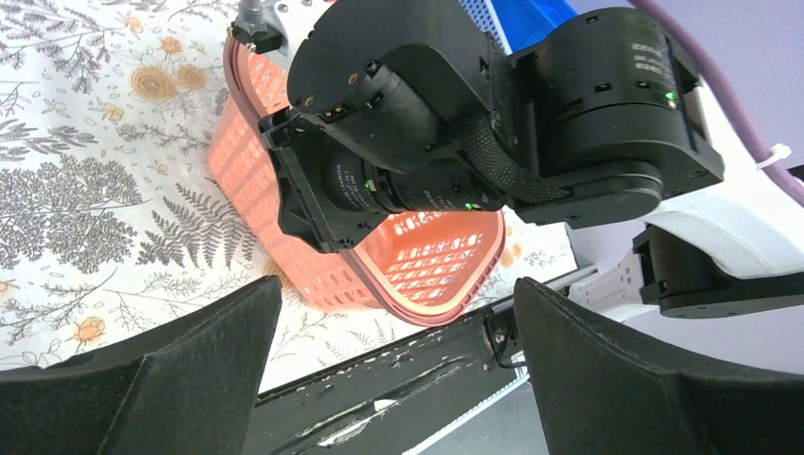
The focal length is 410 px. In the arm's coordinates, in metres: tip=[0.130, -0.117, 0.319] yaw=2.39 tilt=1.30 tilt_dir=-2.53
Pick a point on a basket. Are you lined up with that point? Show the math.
Basket: at (414, 272)
Where the gripper would land if lowered vertically: (204, 344)
Gap right in the picture ≈ 0.197 m
Gap up in the picture ≈ 0.087 m
Picture right, in the arm's axes = (cos(yaw), sin(yaw)) = (cos(2.39), sin(2.39)) = (-0.731, 0.683)
Picture up, in the arm's axes = (-sin(yaw), cos(yaw)) = (-0.683, -0.731)
Move = gap right * picture right + gap up * picture up = 0.197 * (-0.731, 0.683) + 0.087 * (-0.683, -0.731) = (-0.203, 0.071) m
New position = tip + move = (0.130, -0.117) + (-0.203, 0.071) = (-0.073, -0.046) m
Length of the move = sqrt((-0.203)^2 + 0.071^2) = 0.215 m
Lined up (within 0.02 m)? 0.215 >= 0.02, so no
